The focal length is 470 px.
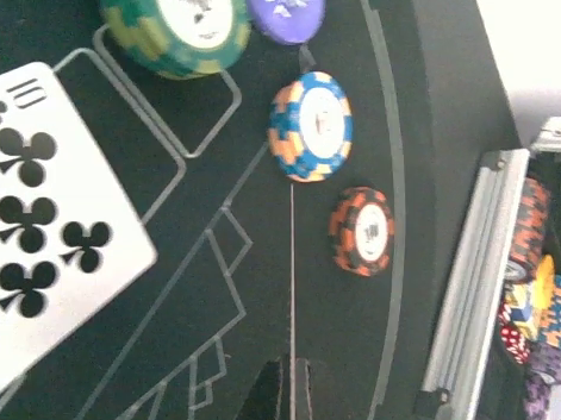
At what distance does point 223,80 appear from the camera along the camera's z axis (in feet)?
0.529

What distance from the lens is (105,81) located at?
129 millimetres

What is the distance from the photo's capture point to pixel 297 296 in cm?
19.1

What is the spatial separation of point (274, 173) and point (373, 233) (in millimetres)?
64

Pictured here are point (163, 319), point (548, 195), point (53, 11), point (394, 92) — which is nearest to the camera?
point (53, 11)

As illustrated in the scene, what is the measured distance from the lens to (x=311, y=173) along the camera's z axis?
18.7 centimetres

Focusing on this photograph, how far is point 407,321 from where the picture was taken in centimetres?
26.4

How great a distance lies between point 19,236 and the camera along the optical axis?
11.0cm

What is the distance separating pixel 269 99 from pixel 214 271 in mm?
69

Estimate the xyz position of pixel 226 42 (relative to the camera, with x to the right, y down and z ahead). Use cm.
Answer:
(-1.6, -5.0, 14.0)

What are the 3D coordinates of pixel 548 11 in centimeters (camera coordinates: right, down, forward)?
(19.2, -14.2, 33.4)

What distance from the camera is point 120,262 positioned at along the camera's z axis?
0.426ft

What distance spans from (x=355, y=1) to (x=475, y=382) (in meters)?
0.215

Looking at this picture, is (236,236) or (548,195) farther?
(548,195)

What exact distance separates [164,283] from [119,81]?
0.061 meters

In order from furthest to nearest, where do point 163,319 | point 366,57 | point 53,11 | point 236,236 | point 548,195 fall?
point 548,195, point 366,57, point 236,236, point 163,319, point 53,11

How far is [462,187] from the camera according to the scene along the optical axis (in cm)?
32.9

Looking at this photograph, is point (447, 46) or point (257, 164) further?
point (447, 46)

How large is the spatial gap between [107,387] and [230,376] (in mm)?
47

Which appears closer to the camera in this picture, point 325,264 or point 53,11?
point 53,11

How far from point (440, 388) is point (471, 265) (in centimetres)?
8.4

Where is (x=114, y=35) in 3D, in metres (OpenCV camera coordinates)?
(-0.045, -0.048, 0.128)

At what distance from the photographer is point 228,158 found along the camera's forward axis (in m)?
0.163
